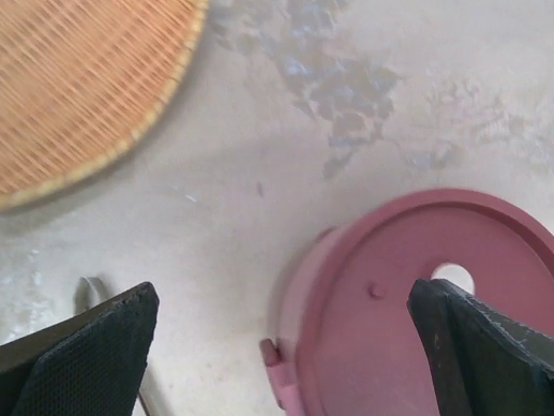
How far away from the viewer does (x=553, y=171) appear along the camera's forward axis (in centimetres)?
40.8

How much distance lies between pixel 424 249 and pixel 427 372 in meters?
0.06

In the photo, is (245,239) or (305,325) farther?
(245,239)

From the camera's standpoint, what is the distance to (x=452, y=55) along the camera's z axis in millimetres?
413

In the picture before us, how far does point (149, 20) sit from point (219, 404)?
29.2 cm

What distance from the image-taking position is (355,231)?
0.668 feet

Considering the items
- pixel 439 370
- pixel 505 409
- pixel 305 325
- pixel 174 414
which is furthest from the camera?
pixel 174 414

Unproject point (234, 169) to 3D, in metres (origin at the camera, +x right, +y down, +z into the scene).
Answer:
(-0.033, -0.030, 0.373)

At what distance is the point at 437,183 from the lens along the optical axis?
39.3cm

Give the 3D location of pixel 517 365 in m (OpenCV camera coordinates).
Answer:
(0.044, 0.029, 0.081)

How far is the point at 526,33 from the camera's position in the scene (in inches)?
16.79

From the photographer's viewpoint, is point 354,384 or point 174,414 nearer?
point 354,384

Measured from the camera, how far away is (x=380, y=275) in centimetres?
21.0

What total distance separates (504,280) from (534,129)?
26.0 centimetres

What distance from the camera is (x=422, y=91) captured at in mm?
403

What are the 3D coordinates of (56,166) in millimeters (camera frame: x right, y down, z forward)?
(-152, -29, 335)

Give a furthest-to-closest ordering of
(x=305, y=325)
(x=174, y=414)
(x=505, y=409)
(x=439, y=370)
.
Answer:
(x=174, y=414) → (x=305, y=325) → (x=439, y=370) → (x=505, y=409)

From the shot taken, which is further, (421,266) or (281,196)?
(281,196)

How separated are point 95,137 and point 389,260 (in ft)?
0.79

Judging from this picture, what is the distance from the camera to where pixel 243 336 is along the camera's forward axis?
0.35 meters

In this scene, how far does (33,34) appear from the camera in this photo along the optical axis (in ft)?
1.17

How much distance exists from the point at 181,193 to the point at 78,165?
0.07m

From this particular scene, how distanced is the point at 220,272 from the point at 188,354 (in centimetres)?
6.4
